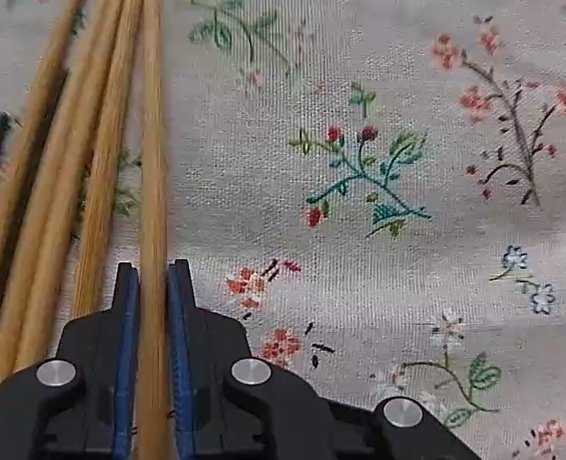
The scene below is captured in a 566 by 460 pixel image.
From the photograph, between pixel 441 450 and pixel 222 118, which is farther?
pixel 222 118

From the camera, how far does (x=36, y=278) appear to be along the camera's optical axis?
0.124 m

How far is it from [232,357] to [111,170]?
70 millimetres

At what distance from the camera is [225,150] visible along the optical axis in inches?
5.33

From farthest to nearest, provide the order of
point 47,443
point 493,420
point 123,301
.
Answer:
point 493,420, point 123,301, point 47,443

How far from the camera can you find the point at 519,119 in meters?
0.137

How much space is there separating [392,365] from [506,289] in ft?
0.131

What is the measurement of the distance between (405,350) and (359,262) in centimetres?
2.8

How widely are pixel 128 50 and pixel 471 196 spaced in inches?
4.42

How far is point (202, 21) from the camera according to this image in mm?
139

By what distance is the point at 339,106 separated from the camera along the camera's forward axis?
137 mm

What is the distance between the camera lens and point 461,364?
0.424 feet

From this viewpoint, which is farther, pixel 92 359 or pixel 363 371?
pixel 363 371

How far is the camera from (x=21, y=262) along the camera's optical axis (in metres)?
0.126

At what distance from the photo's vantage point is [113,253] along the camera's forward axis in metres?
0.131

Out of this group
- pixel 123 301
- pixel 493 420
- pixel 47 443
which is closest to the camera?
pixel 47 443

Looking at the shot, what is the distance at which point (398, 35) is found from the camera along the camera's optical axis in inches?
5.50

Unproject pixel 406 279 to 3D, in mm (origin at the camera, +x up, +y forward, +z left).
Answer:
(-14, 133, -35)

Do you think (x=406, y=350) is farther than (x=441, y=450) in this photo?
Yes

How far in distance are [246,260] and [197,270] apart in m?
0.014

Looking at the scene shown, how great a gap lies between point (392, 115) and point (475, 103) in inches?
1.11

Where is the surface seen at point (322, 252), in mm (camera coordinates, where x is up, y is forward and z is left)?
(-6, 134, -11)

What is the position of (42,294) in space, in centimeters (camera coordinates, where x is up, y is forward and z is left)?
(-2.0, 12.4, 6.6)
